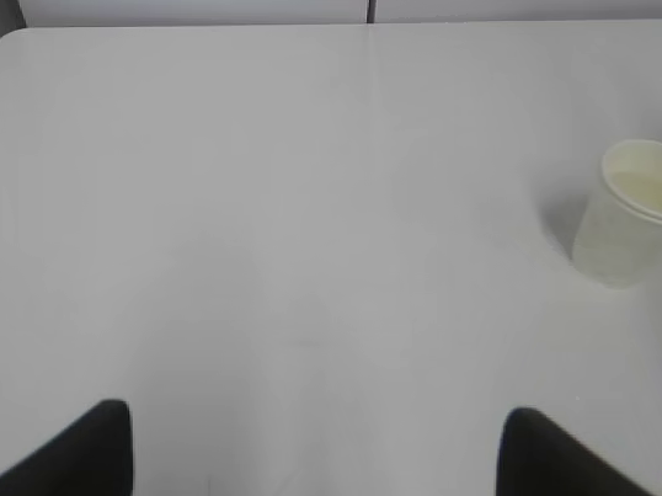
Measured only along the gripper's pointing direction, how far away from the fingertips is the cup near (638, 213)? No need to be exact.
approx. 10 inches
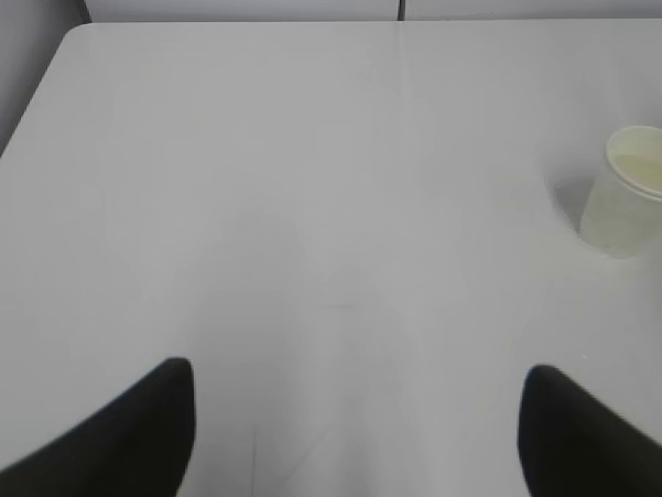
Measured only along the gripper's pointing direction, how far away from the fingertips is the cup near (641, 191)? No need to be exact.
approx. 10 inches
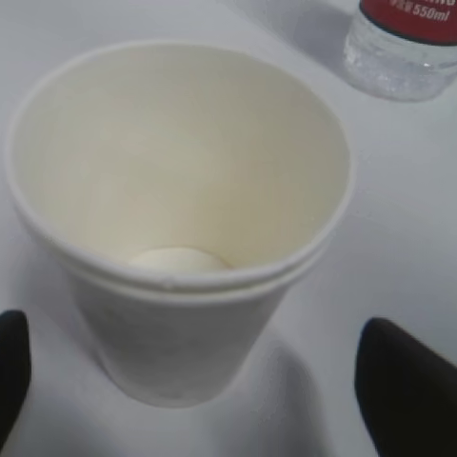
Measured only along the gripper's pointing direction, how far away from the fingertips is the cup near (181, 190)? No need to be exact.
approx. 2 inches
